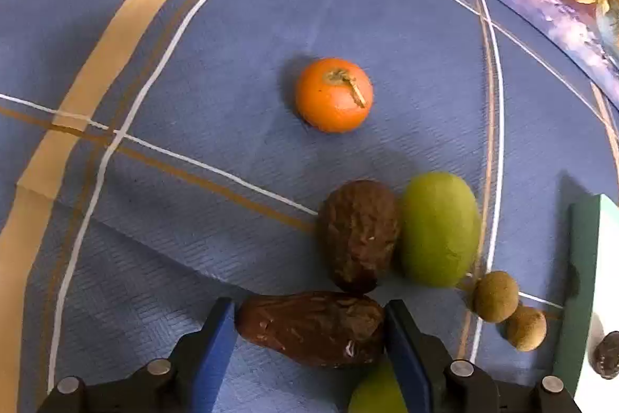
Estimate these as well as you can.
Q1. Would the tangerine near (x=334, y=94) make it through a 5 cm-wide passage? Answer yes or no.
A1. Yes

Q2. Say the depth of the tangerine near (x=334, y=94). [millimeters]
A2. The depth is 129 mm.

